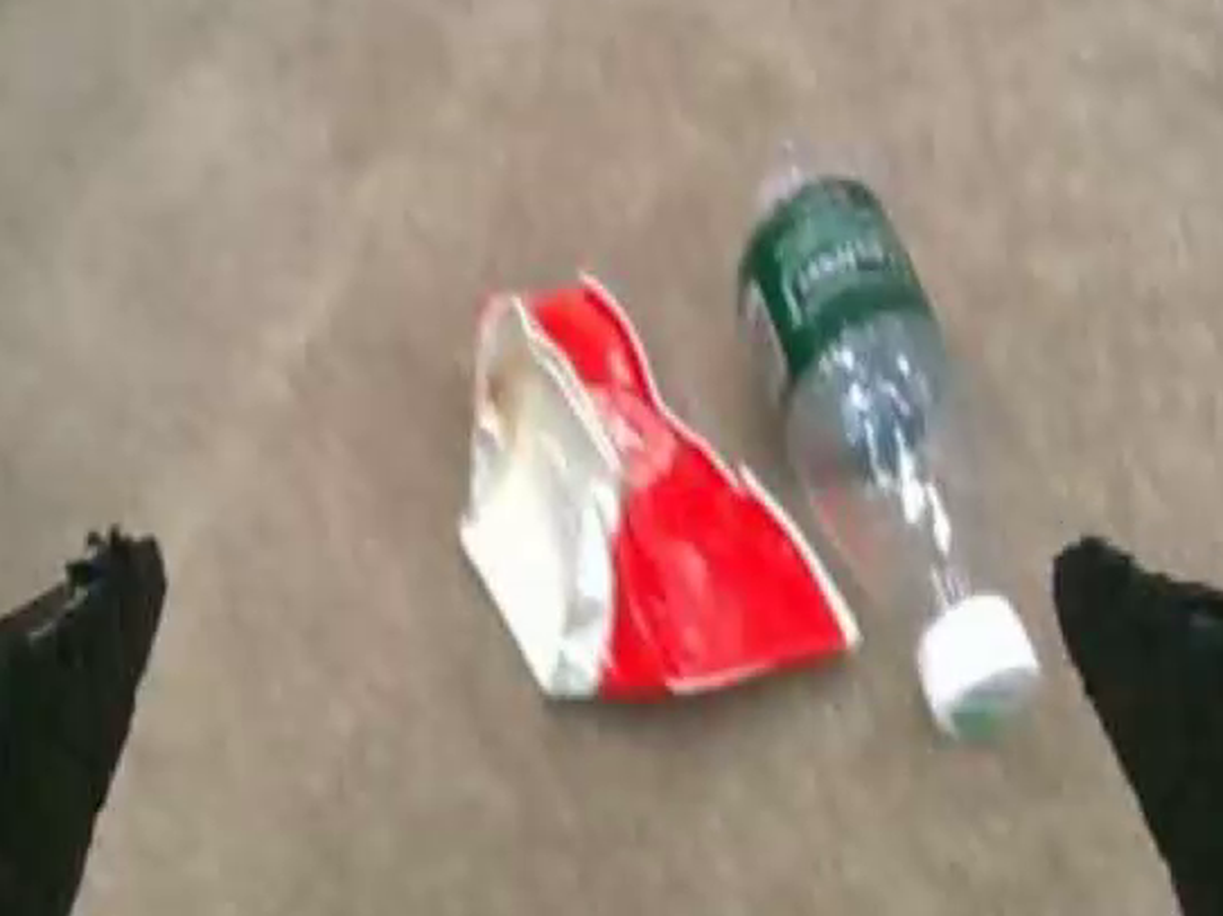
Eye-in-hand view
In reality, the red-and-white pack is 8.6 cm wide.
